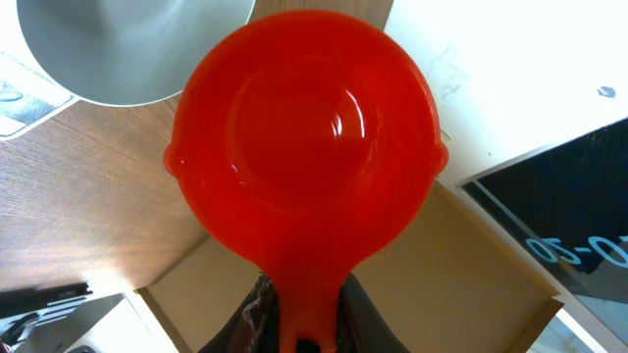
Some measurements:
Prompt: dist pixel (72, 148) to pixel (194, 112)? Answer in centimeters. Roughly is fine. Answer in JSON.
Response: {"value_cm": 29}

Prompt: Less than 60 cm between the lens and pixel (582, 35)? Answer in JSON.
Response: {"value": true}

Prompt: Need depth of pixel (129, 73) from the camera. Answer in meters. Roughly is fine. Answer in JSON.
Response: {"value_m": 0.19}

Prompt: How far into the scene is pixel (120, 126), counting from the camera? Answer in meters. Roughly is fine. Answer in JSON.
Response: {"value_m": 0.32}

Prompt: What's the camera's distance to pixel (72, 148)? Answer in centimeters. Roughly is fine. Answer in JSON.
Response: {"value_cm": 29}

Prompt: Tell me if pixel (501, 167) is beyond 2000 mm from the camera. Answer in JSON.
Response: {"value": false}

